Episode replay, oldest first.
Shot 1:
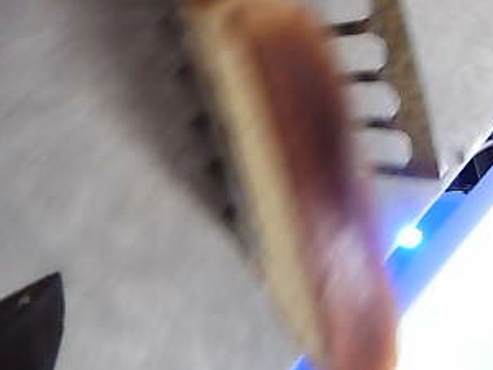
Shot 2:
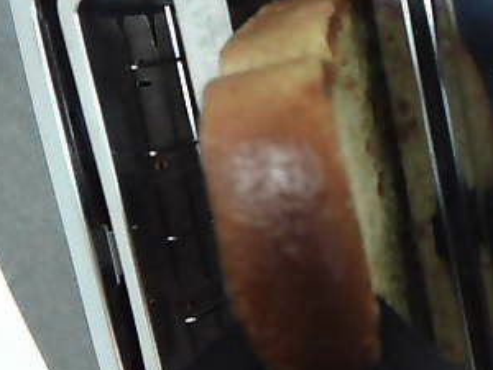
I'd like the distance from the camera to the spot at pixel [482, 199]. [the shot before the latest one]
Looks like 35.2 centimeters.

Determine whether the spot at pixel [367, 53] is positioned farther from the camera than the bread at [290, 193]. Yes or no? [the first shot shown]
yes

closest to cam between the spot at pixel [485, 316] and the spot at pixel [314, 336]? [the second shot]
The spot at pixel [314, 336] sits closer.

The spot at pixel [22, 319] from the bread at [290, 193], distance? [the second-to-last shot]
Straight line: 9.5 centimeters.

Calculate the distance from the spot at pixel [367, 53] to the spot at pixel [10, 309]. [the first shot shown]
About 22.8 centimeters, straight-line.

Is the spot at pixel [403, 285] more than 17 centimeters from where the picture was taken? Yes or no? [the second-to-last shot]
yes

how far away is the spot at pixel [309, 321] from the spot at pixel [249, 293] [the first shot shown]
11.0 centimeters or so.

